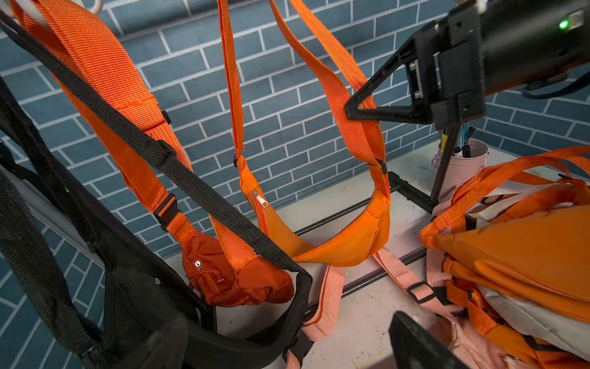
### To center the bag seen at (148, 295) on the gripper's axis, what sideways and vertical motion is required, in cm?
left by 18.2, down by 13.9

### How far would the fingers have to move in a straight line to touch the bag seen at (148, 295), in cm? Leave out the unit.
26.1

